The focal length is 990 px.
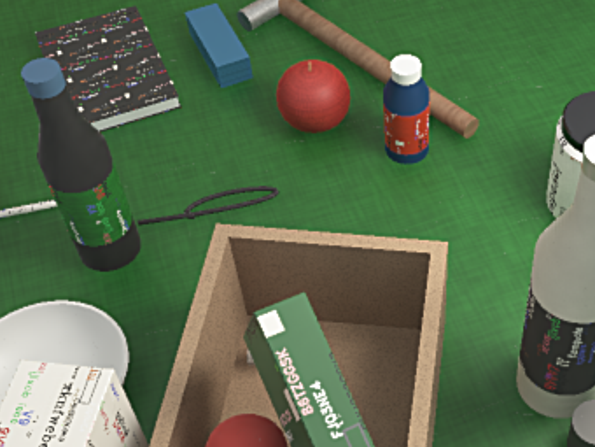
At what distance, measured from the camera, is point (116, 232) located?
971mm

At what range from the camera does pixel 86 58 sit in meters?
1.186

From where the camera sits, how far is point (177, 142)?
1111 mm

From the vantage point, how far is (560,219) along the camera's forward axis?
70.9 cm

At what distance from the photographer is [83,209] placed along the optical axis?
3.067 ft

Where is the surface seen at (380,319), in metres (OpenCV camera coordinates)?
(0.077, 0.090, 0.920)

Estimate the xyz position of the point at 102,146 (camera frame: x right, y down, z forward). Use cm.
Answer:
(-16.9, -6.7, 91.2)

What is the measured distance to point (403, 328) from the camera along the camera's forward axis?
0.923 metres

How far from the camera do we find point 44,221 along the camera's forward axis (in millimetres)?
1055

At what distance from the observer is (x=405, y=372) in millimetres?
893

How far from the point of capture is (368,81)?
1.149 m
